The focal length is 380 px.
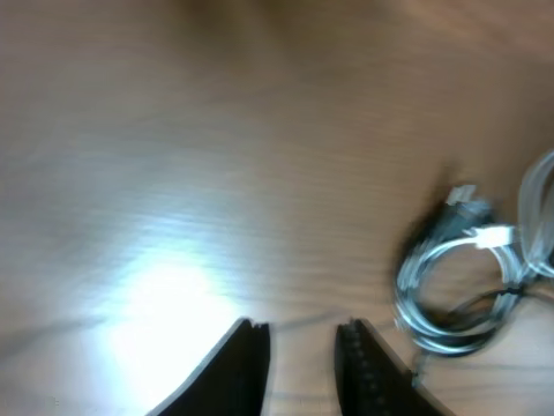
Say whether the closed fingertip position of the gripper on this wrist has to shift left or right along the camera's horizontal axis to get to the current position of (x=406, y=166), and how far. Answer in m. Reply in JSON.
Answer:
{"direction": "right", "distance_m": 0.076}

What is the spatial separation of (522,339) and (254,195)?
0.278 metres

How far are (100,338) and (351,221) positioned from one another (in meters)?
0.159

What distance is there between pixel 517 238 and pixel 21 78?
1.060ft

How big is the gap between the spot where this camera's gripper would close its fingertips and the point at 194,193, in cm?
12.5

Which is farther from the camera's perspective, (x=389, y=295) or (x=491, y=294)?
(x=491, y=294)

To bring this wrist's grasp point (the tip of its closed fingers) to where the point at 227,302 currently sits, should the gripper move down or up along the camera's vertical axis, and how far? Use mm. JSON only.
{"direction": "down", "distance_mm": 23}

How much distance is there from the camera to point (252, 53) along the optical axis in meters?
0.188

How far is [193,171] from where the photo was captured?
0.199 meters

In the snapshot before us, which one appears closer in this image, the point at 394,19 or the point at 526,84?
the point at 394,19

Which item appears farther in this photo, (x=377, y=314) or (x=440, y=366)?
(x=440, y=366)

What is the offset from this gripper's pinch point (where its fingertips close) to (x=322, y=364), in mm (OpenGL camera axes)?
(27, -77, -168)

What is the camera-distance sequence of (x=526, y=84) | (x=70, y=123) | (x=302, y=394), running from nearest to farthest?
(x=70, y=123) → (x=526, y=84) → (x=302, y=394)

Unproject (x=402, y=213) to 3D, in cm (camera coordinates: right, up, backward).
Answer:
(8.2, -0.3, -24.0)

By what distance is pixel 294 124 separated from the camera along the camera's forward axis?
0.671 feet

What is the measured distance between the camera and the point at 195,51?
18.2 cm

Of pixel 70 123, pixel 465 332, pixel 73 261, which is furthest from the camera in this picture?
pixel 465 332

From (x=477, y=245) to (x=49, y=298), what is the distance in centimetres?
27.3

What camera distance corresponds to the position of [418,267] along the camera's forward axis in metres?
0.253

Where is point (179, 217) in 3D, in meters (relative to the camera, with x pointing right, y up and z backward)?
(-0.052, -0.005, -0.205)

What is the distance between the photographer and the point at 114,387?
0.228 m

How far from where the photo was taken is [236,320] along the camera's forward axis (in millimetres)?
234

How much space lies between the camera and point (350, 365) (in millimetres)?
80

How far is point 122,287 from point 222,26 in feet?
0.475

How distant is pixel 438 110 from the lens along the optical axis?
22.3cm

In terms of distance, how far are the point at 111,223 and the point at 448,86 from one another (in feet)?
0.678

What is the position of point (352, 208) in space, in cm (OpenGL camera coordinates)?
(4.7, 0.0, -22.9)
